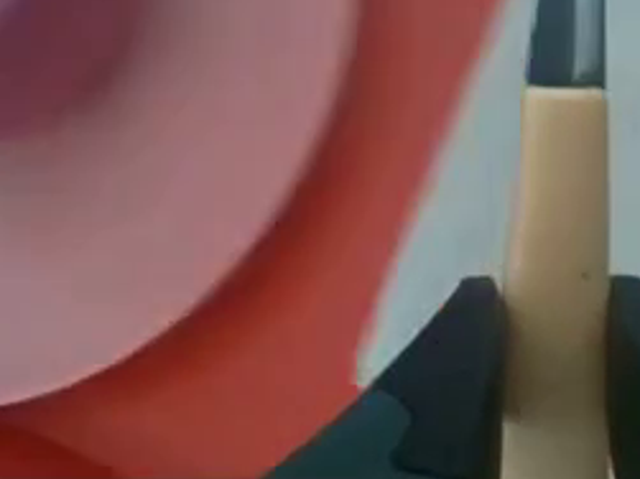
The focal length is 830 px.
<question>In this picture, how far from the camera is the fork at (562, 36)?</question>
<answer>roughly 97mm</answer>
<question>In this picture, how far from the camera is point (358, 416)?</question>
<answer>roughly 71mm</answer>
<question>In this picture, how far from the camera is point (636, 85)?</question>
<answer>roughly 232mm</answer>
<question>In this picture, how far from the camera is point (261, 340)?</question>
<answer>roughly 267mm</answer>
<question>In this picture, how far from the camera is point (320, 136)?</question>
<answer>roughly 276mm</answer>
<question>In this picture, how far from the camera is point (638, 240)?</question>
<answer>roughly 217mm</answer>
